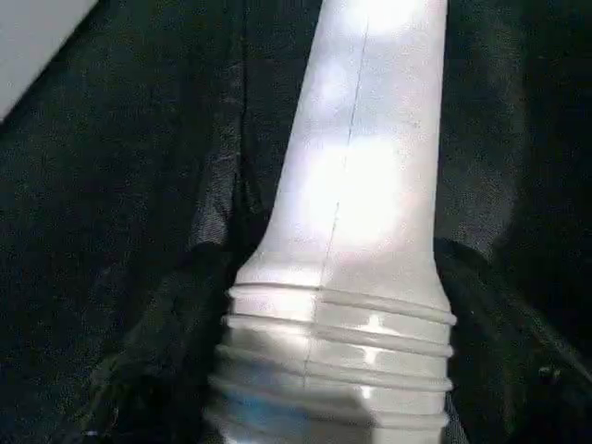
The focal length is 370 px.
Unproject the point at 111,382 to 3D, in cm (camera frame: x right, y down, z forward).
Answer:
(-2.9, 2.5, 5.8)

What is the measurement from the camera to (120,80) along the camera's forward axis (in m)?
0.146

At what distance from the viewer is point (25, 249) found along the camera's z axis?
5.20 inches

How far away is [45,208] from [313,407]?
0.126 m

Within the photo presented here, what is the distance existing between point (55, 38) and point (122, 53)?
0.025 metres

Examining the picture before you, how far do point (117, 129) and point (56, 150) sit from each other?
0.024 m

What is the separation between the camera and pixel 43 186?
13.7 centimetres

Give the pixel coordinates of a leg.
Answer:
[356,212]

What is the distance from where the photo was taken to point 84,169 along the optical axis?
0.455ft

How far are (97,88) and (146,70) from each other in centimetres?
2.1

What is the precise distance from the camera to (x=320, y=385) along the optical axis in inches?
2.47

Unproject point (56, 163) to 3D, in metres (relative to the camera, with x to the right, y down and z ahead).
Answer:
(-0.091, -0.024, 0.139)

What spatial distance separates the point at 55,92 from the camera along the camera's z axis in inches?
5.70

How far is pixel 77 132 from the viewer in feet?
0.465

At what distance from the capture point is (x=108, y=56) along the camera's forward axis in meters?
0.148
